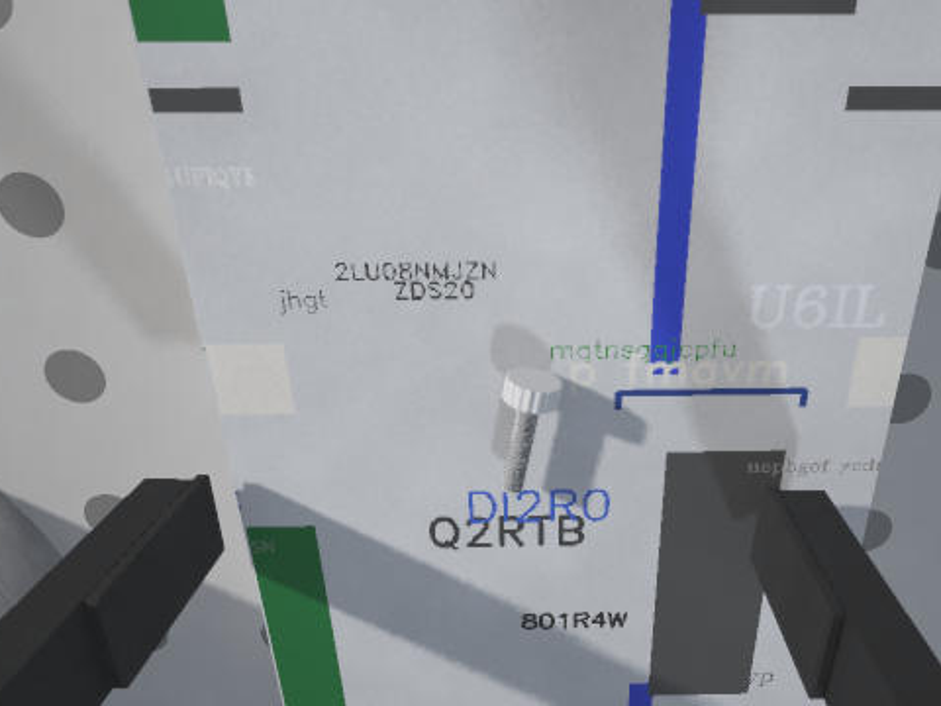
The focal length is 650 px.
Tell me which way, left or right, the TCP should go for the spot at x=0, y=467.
Left.
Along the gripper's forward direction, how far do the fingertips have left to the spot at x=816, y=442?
6 millimeters.
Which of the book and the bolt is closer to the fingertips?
The bolt.
